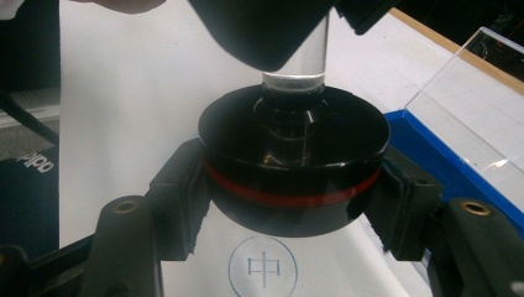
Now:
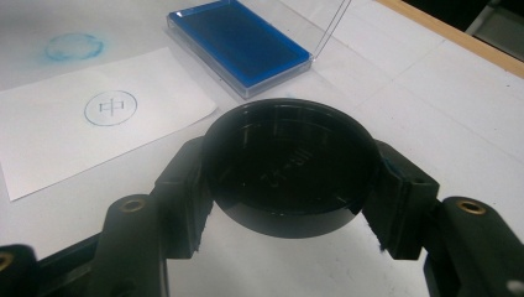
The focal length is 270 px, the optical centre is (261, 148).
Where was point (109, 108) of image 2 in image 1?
[260, 270]
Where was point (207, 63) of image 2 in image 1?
hidden
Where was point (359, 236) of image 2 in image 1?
out of view
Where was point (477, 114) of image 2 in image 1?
out of view
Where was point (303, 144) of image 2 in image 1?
moved
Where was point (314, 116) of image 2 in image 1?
moved
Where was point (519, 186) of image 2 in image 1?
out of view
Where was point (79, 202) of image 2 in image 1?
out of view
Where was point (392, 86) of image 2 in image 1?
out of view
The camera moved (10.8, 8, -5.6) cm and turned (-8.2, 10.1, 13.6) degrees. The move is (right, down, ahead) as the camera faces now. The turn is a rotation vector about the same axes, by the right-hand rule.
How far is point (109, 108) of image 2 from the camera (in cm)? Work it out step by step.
Match in image 1: (260, 270)
Lens distortion: small
With the camera's turn undone = (260, 270) rotated by (8.2, -10.1, -13.6) degrees = (237, 229)
Disparity in x = 237 - 109 = 128 px
Pixels from centre = 237 - 261 = -24 px
Depth = (focal length * move right - pixels from centre * move ahead) / disparity = (270 * 10.8 - (-24) * (-5.6)) / 128 = (2916 - 134.4) / 128 = 2781.6 / 128 = 21.7 cm
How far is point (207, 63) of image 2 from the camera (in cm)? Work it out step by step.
Match in image 1: hidden, so can't triangulate
Estimated depth ≈ 26.1 cm
